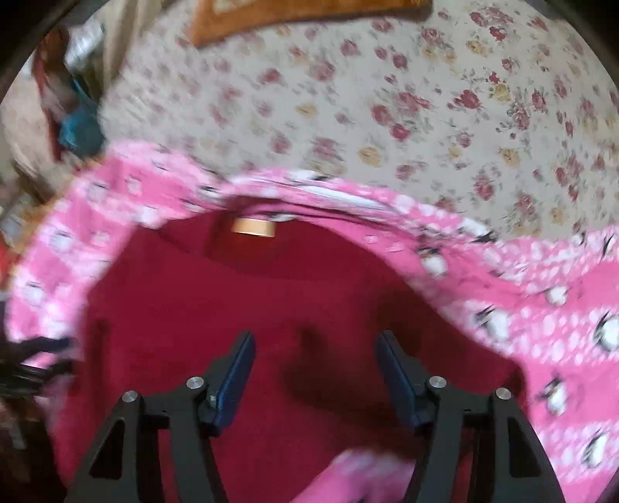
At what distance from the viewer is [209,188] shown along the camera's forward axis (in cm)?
29.3

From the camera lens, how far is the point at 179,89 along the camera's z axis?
0.32 metres

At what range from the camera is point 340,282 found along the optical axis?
0.22 metres

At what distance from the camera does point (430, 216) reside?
8.27 inches

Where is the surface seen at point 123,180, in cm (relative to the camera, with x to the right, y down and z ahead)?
(-43.9, -21.8, 39.7)

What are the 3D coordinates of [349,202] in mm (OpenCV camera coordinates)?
(37, -70, 226)

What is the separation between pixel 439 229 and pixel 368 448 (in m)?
0.21

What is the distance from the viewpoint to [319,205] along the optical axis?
247 millimetres

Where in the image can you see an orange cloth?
(271,19)

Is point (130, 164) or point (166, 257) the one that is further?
point (130, 164)

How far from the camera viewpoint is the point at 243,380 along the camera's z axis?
9.2 cm

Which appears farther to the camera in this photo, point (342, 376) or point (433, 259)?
point (433, 259)

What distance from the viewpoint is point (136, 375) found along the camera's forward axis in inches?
6.90

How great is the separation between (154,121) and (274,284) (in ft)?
1.71

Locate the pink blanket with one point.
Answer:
(561,328)

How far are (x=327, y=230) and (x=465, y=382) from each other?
213mm

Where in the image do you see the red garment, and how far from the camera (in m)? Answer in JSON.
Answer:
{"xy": [233, 302], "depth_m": 0.209}

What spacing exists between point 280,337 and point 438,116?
285 mm

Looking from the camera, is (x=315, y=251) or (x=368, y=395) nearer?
(x=368, y=395)

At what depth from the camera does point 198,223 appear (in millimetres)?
313

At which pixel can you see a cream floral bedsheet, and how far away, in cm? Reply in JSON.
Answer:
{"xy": [387, 108], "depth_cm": 21.8}
